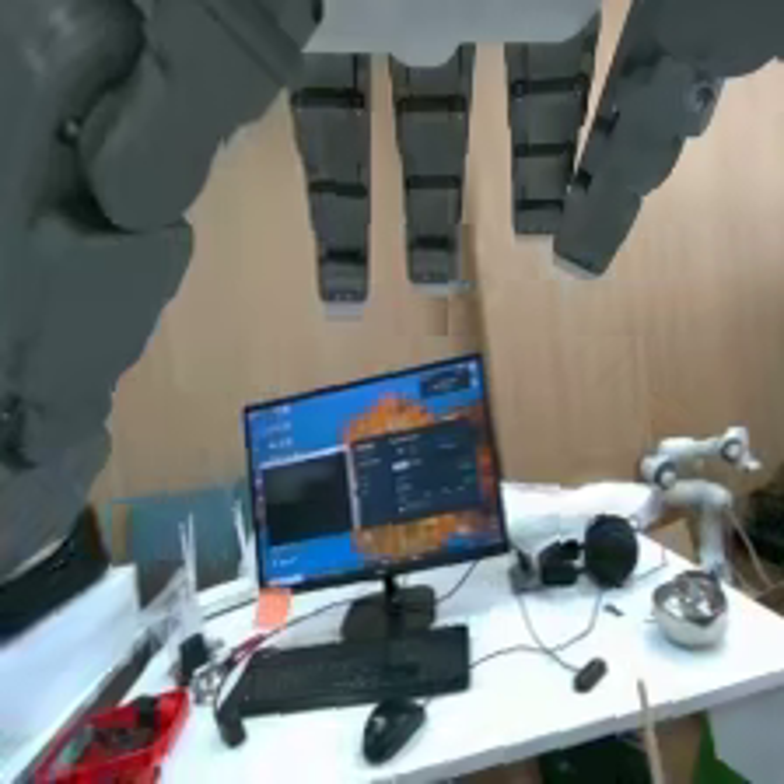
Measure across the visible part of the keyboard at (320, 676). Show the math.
Real size ≈ 42.5 cm
Edge pixels: (234, 688), (466, 657)
Size in the image = √((466 - 234)² + (688 - 657)²) = 234 px
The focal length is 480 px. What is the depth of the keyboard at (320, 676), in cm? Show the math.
Depth = focal length · real size / size in the image = 480 · 42.5 / 234 = 87.2 cm
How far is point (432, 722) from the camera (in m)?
0.71
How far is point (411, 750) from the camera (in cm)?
67.3
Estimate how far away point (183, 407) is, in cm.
254.9
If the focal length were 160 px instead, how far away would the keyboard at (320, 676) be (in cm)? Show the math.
Depth = focal length · real size / size in the image = 160 · 42.5 / 234 = 29.1 cm
